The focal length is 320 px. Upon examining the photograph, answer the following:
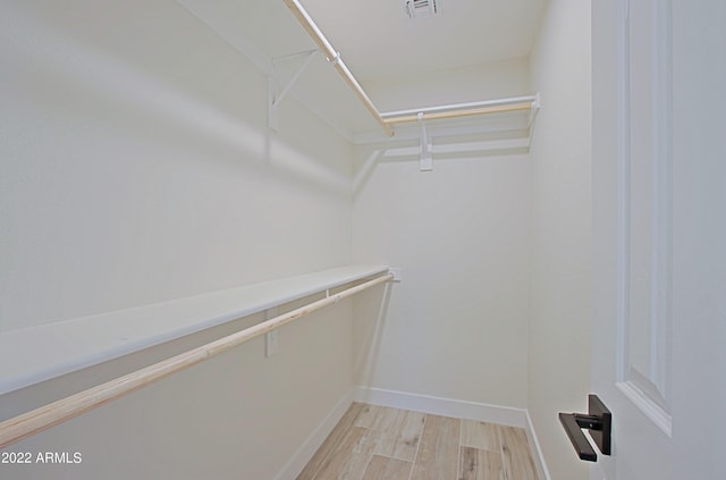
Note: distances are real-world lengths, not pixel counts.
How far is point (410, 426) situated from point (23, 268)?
6.81 feet

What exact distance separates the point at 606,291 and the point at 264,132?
1.34 meters

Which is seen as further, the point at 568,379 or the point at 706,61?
the point at 568,379

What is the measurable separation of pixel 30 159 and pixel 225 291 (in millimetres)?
638

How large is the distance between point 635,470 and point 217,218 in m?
1.22

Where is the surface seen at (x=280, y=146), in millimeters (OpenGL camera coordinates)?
(-393, 445, -1545)

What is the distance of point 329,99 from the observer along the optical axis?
5.98 feet

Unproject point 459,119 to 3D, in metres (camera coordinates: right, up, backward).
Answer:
(0.65, 0.81, -2.17)

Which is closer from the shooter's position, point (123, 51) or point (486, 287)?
point (123, 51)

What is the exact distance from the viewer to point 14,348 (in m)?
0.56

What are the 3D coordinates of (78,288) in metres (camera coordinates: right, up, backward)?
(-0.67, -0.11, -0.76)

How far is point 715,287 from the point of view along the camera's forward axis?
1.07ft

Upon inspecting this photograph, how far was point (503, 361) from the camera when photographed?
83.7 inches

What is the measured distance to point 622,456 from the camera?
0.50 meters

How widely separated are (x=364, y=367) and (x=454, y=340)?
69 centimetres

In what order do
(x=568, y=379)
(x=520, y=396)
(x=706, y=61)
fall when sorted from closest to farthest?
(x=706, y=61)
(x=568, y=379)
(x=520, y=396)

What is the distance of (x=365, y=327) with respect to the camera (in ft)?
7.91

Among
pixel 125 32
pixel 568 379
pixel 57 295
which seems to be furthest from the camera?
pixel 568 379

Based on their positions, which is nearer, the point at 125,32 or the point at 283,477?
the point at 125,32

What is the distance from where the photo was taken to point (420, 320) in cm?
229

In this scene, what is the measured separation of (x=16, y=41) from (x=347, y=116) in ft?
5.21

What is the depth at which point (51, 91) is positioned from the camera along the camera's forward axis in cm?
71

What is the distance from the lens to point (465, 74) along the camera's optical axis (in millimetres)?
2199
